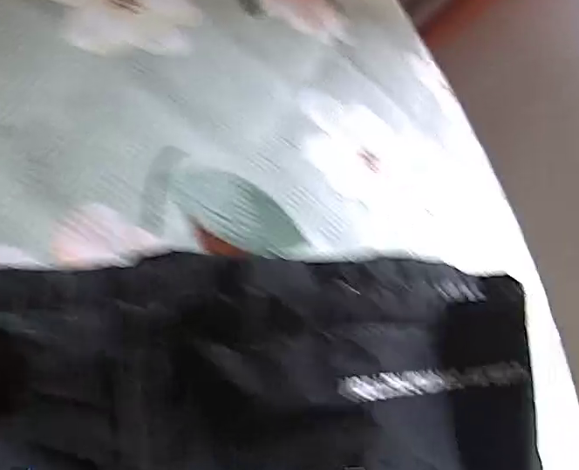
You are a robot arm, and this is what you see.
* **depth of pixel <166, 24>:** 54.7 centimeters
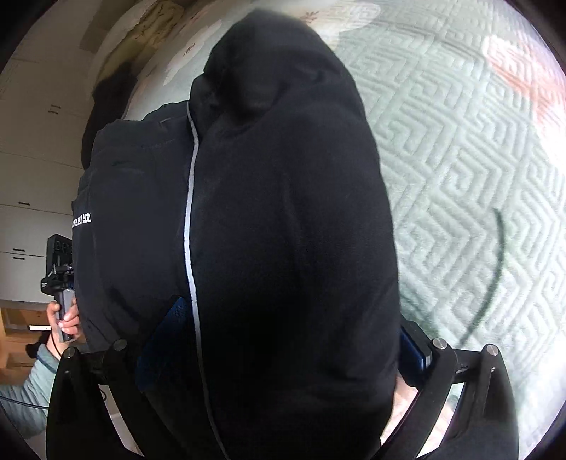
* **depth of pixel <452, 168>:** 11.1 centimeters
